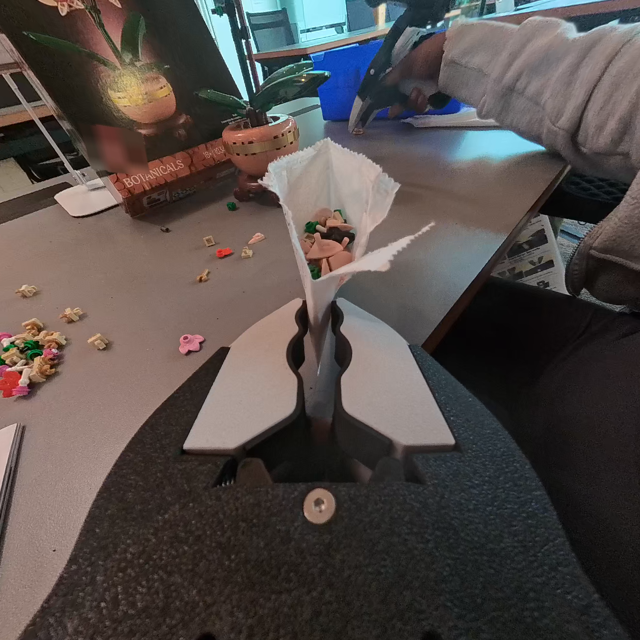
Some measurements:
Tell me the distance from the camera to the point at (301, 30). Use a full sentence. In camera coordinates, the point at (301, 30) has a depth of 4073 mm.
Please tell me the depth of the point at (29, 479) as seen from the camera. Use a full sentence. The point at (29, 479) is at a depth of 129 mm.
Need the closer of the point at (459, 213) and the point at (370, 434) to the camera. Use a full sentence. Checking the point at (459, 213) against the point at (370, 434), the one with less depth is the point at (370, 434).
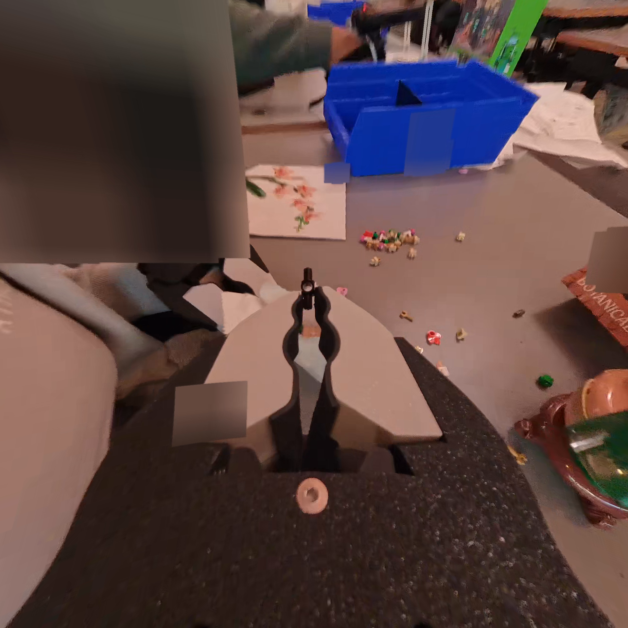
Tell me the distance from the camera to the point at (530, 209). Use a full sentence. In camera coordinates, the point at (530, 209) has a depth of 401 mm.
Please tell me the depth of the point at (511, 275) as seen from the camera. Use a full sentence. The point at (511, 275) is at a depth of 319 mm.
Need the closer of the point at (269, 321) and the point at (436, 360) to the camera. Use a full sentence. Checking the point at (269, 321) against the point at (436, 360), the one with less depth is the point at (269, 321).
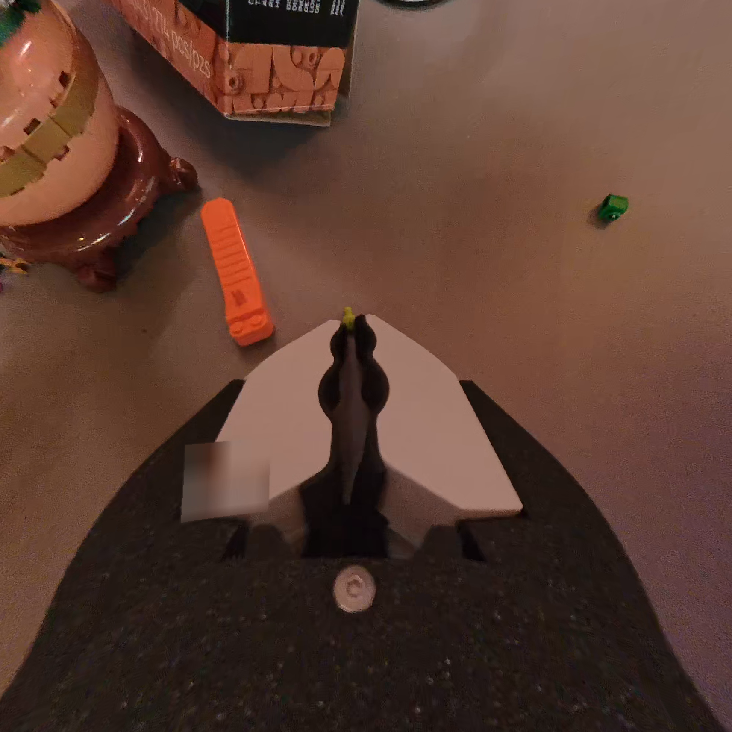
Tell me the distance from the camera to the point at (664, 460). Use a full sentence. In camera coordinates, the point at (664, 460) has a depth of 131 mm.
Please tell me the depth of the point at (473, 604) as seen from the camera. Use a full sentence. The point at (473, 604) is at a depth of 50 mm.
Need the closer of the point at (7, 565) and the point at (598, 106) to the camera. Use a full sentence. Checking the point at (7, 565) against the point at (598, 106), the one with less depth is the point at (7, 565).
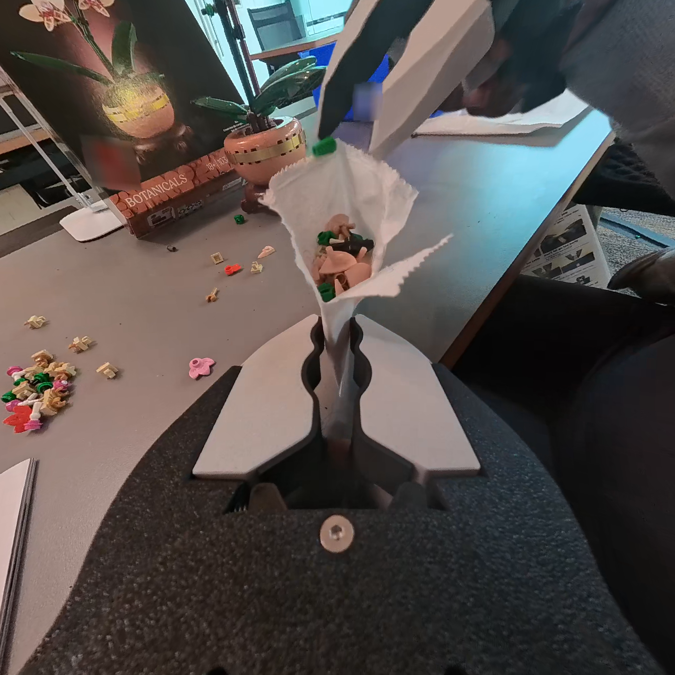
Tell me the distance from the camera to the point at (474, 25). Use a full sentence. In camera coordinates, the point at (474, 25) has a depth of 97 mm.
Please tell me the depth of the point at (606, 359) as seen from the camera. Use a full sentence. The point at (606, 359) is at a depth of 236 mm.
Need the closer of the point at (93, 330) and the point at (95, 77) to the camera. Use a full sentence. Checking the point at (93, 330) against the point at (95, 77), the one with less depth is the point at (93, 330).
